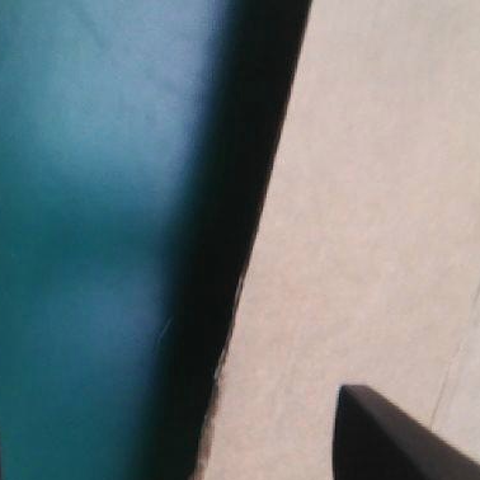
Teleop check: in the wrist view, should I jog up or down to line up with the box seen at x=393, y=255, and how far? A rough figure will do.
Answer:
7 mm up.
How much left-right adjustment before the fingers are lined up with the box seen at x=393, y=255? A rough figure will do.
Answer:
73 mm to the right.
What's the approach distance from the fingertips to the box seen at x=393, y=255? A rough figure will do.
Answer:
85 mm.
